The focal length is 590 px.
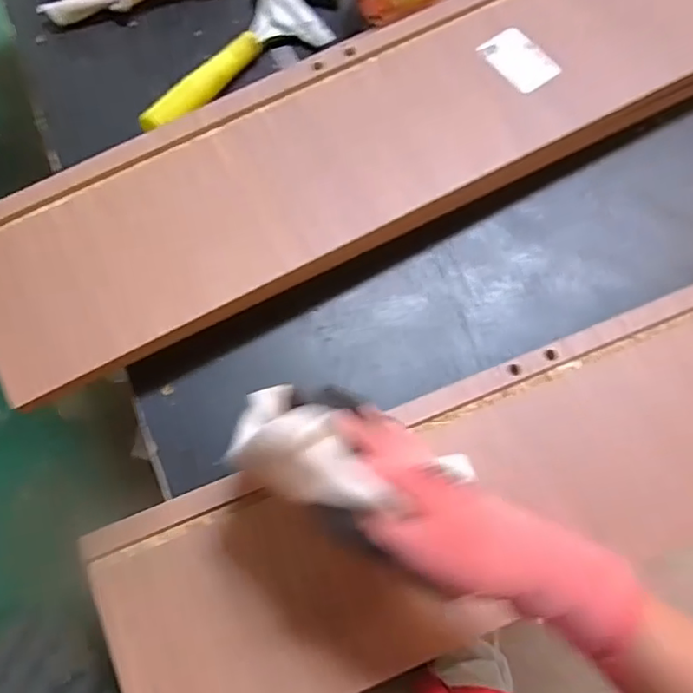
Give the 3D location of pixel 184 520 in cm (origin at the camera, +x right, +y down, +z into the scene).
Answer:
(-12.1, 13.0, 41.9)

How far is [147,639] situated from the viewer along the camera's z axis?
384mm

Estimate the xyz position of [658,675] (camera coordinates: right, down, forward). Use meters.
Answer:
(0.142, 0.153, 0.283)

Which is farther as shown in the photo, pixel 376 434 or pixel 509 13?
pixel 509 13

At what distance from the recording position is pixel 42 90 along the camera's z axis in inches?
22.49

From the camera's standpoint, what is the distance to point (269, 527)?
421 mm

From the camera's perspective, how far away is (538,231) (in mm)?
558

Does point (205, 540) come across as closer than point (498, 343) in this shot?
Yes

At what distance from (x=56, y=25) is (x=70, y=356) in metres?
0.39

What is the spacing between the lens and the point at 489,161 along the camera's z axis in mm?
505

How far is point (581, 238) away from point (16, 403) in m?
0.48

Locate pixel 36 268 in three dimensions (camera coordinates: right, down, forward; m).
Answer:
(-0.239, -0.059, 0.436)

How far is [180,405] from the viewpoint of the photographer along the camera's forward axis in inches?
18.45

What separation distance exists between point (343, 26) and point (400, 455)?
48.5 centimetres

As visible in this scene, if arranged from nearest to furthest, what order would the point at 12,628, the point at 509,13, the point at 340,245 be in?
the point at 340,245
the point at 509,13
the point at 12,628

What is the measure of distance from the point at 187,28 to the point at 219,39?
0.04m

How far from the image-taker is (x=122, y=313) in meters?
0.43

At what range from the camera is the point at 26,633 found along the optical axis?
111.6 cm

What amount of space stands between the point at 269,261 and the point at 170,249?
0.261 feet

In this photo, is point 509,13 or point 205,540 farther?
point 509,13

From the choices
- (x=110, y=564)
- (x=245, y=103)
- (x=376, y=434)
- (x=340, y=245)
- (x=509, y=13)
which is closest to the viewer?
(x=376, y=434)

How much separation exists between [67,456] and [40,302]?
0.94 m

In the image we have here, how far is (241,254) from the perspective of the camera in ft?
1.54
